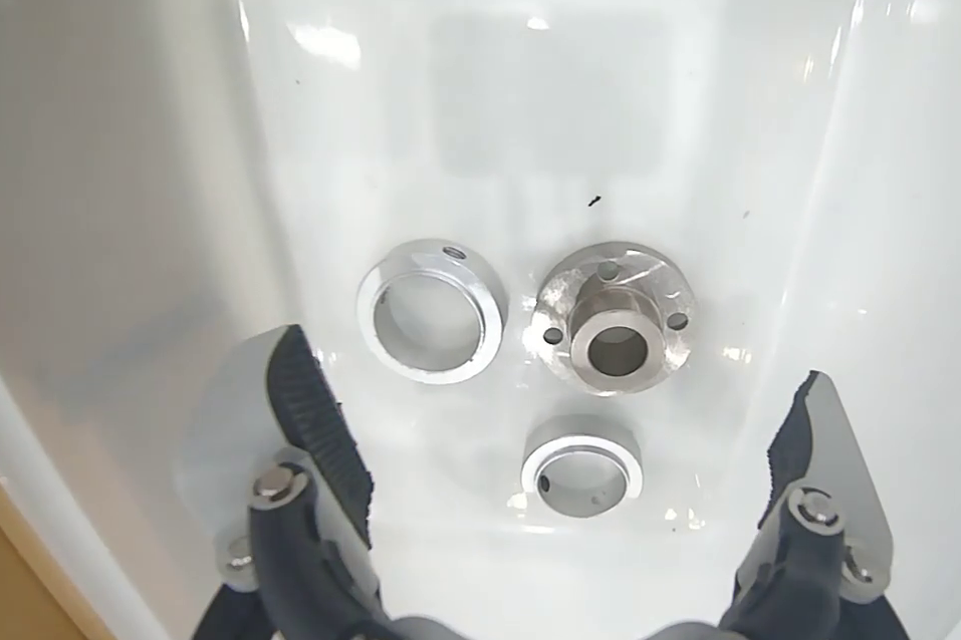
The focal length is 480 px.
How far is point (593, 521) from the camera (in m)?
0.23
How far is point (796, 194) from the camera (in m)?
0.15
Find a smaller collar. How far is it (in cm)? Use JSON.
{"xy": [580, 437], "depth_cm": 18.6}
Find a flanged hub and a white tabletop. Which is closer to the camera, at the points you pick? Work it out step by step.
Flanged hub: pixel (568, 295), depth ≈ 16.2 cm
White tabletop: pixel (630, 62), depth ≈ 13.3 cm
Comparison: 13.3 < 16.2
Answer: white tabletop
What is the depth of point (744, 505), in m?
0.21
